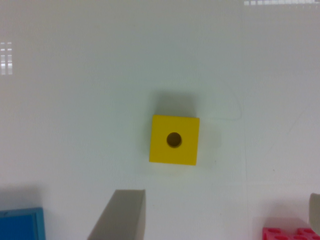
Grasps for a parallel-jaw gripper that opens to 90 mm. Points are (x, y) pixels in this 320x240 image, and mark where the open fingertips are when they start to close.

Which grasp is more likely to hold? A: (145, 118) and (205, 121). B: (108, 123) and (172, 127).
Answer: A

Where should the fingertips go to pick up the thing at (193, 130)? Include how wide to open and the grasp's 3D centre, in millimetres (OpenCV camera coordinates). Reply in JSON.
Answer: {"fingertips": [[141, 135], [205, 141]], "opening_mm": 72, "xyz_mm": [14, 22, 342]}

